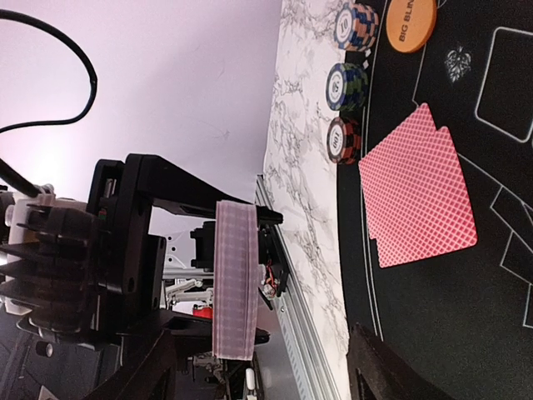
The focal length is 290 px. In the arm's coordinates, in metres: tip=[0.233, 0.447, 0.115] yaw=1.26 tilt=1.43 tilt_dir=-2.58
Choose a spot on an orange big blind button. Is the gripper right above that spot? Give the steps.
Orange big blind button: pixel (411, 18)
Where the gripper would land: (460, 308)
Offset right in the image ~ 0.014 m (measured parallel to the ground, though from here the point appears left of the landing spot)
Offset up in the image ~ 0.165 m
Image right, in the arm's axes = (cos(yaw), sin(yaw)) = (cos(1.26), sin(1.26)) = (0.306, 0.952)
Image up, in the arm's axes = (-sin(yaw), cos(yaw)) = (-0.952, 0.306)
Move = offset right * image right + offset up * image up = 0.014 * (0.306, 0.952) + 0.165 * (-0.952, 0.306) = (-0.153, 0.064) m
Goal = tip + move = (0.233, 0.447) + (-0.153, 0.064) = (0.080, 0.511) m
Length of the move = sqrt((-0.153)**2 + 0.064**2) = 0.166 m
Lined up (within 0.02 m)? 0.166 >= 0.02, so no
